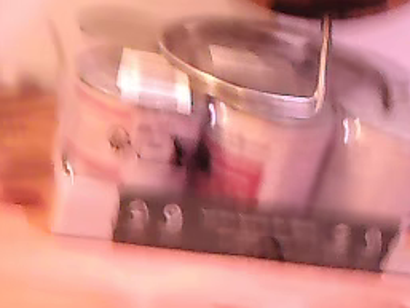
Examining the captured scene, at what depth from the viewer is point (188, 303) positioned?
1.662 feet

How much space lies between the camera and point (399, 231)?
57.6 cm

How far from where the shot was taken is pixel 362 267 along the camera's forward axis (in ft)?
1.93

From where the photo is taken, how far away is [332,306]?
0.55 metres

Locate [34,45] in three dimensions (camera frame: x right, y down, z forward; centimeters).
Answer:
(-17.2, -11.0, 72.8)

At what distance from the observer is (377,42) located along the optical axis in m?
0.77

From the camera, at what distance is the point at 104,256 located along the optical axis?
21.11 inches

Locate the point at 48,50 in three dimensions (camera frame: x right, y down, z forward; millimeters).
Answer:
(-158, -106, 731)

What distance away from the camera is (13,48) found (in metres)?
0.72

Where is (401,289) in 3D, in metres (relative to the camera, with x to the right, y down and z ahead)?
(0.156, 0.109, 0.596)

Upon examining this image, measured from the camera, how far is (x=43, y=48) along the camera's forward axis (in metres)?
0.73

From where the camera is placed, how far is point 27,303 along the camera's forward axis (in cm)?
46.7
